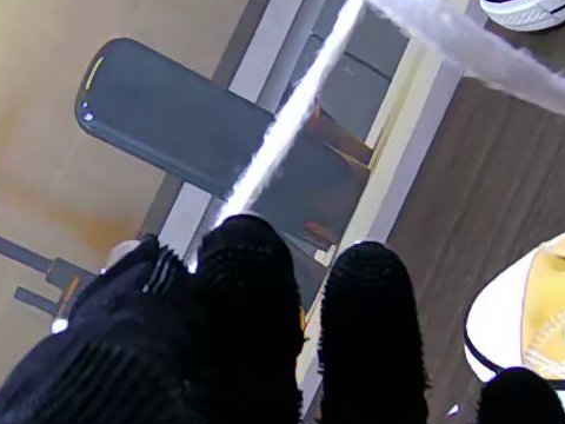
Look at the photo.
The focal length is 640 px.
Q: What's the camera's distance to the spot at pixel (64, 42), in cm?
A: It's about 49.9 cm away.
Q: In this picture, how far from the camera is the spot at pixel (179, 41), in cm?
A: Roughly 52.2 cm.
Q: So is the spot at pixel (421, 118) further from the camera than 100 cm, would you say? Write 1 for yes and 0 for no.
A: 0
Q: What's the depth to the spot at pixel (398, 143), in cm?
A: Estimated at 53.1 cm.
Q: What's the distance to the spot at pixel (219, 71) from the camera position, in cm?
A: The spot at pixel (219, 71) sits about 53.0 cm away.
Q: Where along the depth axis is the spot at pixel (84, 117), counting from the camera, in cm?
A: The spot at pixel (84, 117) sits about 50.1 cm away.
